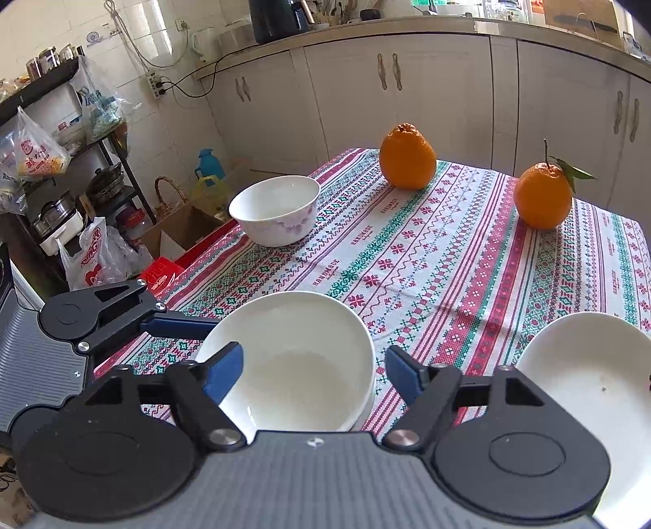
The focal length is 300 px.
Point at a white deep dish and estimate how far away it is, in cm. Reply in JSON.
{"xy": [258, 206], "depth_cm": 38.9}
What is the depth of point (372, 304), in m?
0.278
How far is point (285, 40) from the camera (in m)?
0.975
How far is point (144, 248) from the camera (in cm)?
104.8
